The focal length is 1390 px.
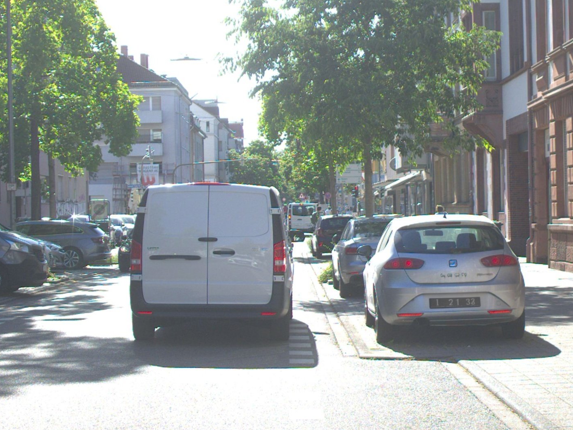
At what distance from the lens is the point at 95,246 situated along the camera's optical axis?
41.7 meters

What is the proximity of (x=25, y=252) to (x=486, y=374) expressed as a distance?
1625cm

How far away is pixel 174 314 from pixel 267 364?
2.01 meters

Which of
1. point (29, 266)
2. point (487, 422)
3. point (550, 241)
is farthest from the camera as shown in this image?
point (550, 241)

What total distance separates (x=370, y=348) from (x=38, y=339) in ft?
14.1

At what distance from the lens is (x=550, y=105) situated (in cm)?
3549

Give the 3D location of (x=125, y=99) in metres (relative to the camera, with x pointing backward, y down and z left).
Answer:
(-46.20, -3.77, 5.32)

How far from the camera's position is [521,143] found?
4038 centimetres

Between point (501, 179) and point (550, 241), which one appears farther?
point (501, 179)

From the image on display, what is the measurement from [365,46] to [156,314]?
1486cm

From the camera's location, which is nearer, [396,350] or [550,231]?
[396,350]

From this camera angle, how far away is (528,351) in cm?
1491

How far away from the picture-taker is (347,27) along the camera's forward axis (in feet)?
98.2

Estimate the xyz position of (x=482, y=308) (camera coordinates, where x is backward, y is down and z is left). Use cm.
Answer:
(-1549, 103, -218)

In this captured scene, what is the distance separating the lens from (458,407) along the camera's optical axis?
1083cm

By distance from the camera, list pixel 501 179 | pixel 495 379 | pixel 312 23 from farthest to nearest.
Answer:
pixel 501 179 → pixel 312 23 → pixel 495 379

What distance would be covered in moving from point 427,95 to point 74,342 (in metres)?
16.0

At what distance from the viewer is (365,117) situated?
1120 inches

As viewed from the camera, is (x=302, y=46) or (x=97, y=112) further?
(x=97, y=112)

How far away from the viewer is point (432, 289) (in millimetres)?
15535

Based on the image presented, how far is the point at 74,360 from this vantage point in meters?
14.4

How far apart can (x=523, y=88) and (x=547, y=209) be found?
512cm

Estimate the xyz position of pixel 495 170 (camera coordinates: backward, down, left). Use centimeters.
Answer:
(-4710, -149, -710)
